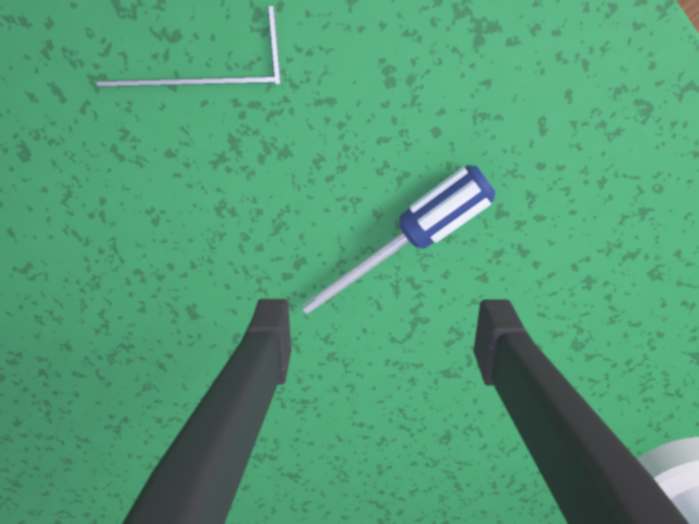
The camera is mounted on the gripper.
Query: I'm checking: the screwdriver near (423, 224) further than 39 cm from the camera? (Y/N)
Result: N
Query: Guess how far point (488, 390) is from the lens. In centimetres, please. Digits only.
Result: 30.4
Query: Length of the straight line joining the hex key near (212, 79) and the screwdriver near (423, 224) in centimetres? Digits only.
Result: 11.7
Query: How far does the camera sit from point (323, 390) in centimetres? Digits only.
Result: 30.8
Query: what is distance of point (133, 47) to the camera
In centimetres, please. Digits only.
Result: 22.0
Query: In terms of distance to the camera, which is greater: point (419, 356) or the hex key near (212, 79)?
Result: point (419, 356)
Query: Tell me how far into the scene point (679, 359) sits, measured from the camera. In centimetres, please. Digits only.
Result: 28.9
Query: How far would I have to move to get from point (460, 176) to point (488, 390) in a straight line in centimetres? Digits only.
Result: 14.7
